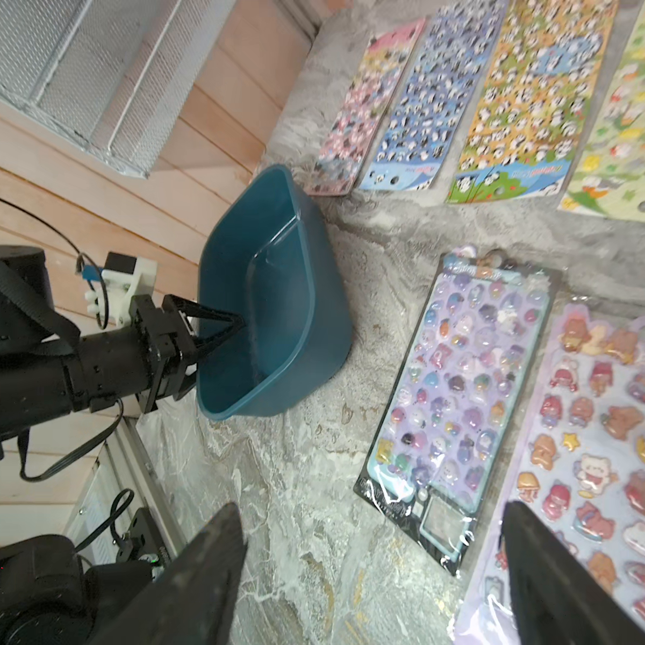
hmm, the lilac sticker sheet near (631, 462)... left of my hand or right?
I'm going with right.

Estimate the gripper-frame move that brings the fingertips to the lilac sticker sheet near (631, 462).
It's 132mm to the right, 59mm down and 75mm forward in the gripper's frame.

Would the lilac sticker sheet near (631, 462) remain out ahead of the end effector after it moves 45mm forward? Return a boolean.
True

